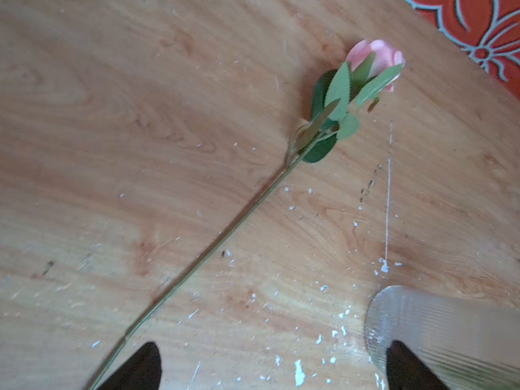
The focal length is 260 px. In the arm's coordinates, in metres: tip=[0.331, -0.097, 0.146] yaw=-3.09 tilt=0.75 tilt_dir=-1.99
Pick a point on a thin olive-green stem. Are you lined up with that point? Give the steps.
Thin olive-green stem: at (175, 286)
Spot straight below the gripper: (203, 302)
Error right in the image ≈ -0.023 m
Error up in the image ≈ 0.013 m
Image right, in the arm's axes = (cos(yaw), sin(yaw)) = (cos(-3.09), sin(-3.09)) = (-0.999, -0.052)
Image up, in the arm's axes = (-sin(yaw), cos(yaw)) = (0.052, -0.999)
Move = error right * image right + error up * image up = -0.023 * (-0.999, -0.052) + 0.013 * (0.052, -0.999) = (0.024, -0.012) m
Target = tip + move = (0.331, -0.097) + (0.024, -0.012) = (0.355, -0.109) m
Distance to move = sqrt(0.024^2 + (-0.012)^2) = 0.027 m
Lined up (within 0.02 m)? 0.027 >= 0.02, so no
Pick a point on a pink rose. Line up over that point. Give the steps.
Pink rose: at (389, 57)
Spot straight below the gripper: (203, 302)
Error right in the image ≈ 0.177 m
Error up in the image ≈ 0.228 m
Image right, in the arm's axes = (cos(yaw), sin(yaw)) = (cos(-3.09), sin(-3.09)) = (-0.999, -0.052)
Image up, in the arm's axes = (-sin(yaw), cos(yaw)) = (0.052, -0.999)
Move = error right * image right + error up * image up = 0.177 * (-0.999, -0.052) + 0.228 * (0.052, -0.999) = (-0.165, -0.237) m
Target = tip + move = (0.331, -0.097) + (-0.165, -0.237) = (0.166, -0.334) m
Distance to move = sqrt((-0.165)^2 + (-0.237)^2) = 0.289 m
Lined up already (within 0.02 m)? 0.289 >= 0.02, so no
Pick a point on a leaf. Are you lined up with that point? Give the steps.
Leaf: at (339, 86)
Spot straight below the gripper: (203, 302)
Error right in the image ≈ 0.114 m
Error up in the image ≈ 0.183 m
Image right, in the arm's axes = (cos(yaw), sin(yaw)) = (cos(-3.09), sin(-3.09)) = (-0.999, -0.052)
Image up, in the arm's axes = (-sin(yaw), cos(yaw)) = (0.052, -0.999)
Move = error right * image right + error up * image up = 0.114 * (-0.999, -0.052) + 0.183 * (0.052, -0.999) = (-0.104, -0.189) m
Target = tip + move = (0.331, -0.097) + (-0.104, -0.189) = (0.227, -0.286) m
Distance to move = sqrt((-0.104)^2 + (-0.189)^2) = 0.216 m
Lined up (within 0.02 m)? 0.216 >= 0.02, so no
